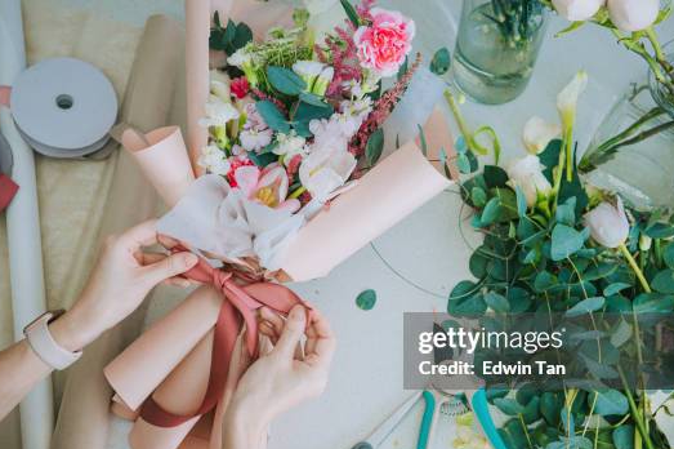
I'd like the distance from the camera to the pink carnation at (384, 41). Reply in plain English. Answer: Close to 966 mm.
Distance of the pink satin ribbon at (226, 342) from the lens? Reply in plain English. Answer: Depth: 1115 mm.
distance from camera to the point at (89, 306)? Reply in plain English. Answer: 1098 mm.
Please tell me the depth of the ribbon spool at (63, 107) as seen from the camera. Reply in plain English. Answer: I'd estimate 1269 mm.
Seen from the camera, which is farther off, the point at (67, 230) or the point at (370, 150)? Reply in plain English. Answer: It's the point at (67, 230).
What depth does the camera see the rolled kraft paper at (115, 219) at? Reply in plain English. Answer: Roughly 1231 mm.
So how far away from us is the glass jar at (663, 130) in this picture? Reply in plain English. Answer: 1121 mm or so.
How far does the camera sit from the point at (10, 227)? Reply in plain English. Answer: Around 1236 mm.
